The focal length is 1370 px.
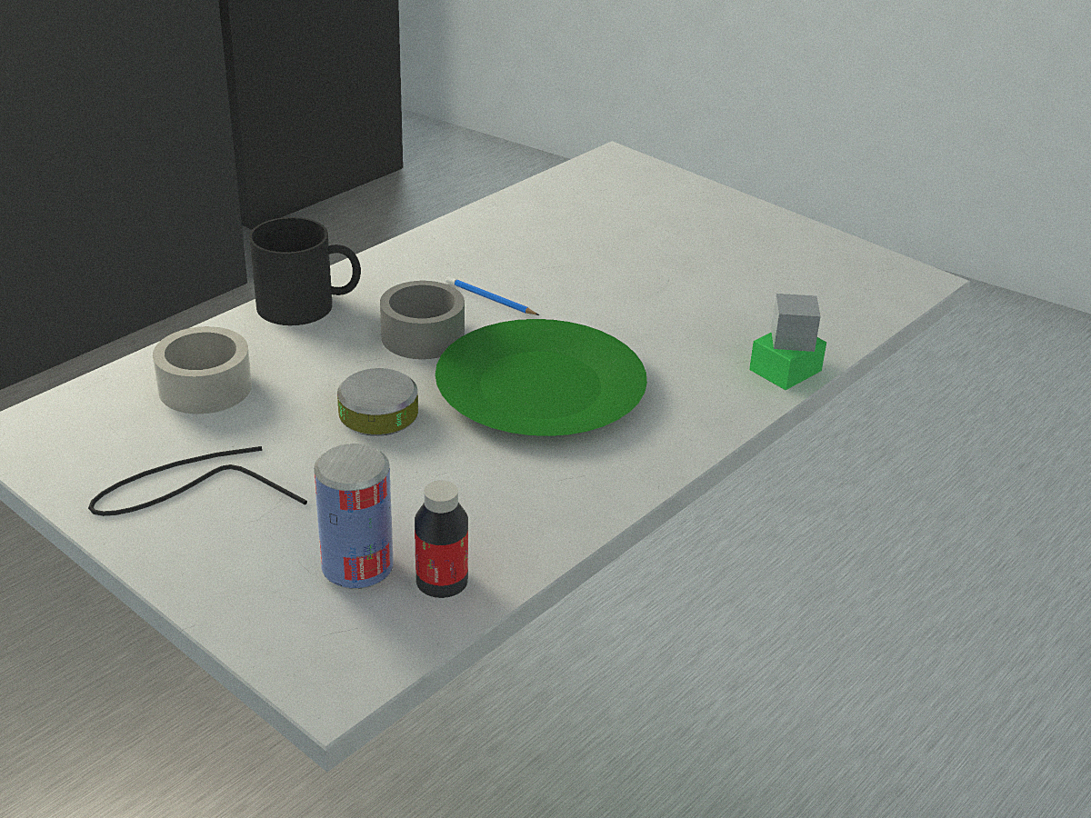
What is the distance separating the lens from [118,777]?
7.317 feet

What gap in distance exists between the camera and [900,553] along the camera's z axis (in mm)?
2759

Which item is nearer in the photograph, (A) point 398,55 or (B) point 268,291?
(B) point 268,291

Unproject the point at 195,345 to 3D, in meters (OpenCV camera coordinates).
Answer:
(-0.386, -0.070, 1.517)

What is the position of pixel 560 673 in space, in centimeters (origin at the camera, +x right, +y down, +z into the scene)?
(2.7, 47.4, 245.3)

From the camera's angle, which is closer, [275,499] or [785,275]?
[275,499]

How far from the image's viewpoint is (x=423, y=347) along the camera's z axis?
155.9cm

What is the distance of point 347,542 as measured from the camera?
3.976ft

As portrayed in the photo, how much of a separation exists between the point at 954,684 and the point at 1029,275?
5.013 feet

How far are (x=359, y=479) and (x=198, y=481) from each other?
0.848 feet

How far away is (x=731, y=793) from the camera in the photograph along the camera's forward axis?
88.42 inches

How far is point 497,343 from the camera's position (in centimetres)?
158.2

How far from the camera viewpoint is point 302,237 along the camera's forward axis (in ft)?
5.41

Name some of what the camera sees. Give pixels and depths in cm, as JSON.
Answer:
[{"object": "can", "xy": [354, 515], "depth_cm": 119.5}, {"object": "plate", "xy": [541, 377], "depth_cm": 153.8}]

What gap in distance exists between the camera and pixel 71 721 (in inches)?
91.51

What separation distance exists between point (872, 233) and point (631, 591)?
5.307 ft

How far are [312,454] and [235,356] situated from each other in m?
0.15

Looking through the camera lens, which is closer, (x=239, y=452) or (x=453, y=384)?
(x=239, y=452)
